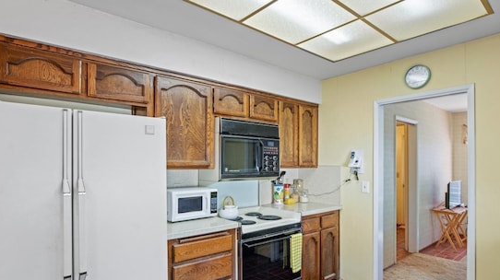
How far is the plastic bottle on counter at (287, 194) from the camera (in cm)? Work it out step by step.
Edge pixels: (287, 183), (287, 204)
Actual size ≈ 25.4 cm
Apparent size = 204 − 183 = 21 px
Focal length ≈ 290 px
Depth = focal length × actual size / apparent size = 290 × 25.4 / 21 = 350.8 cm
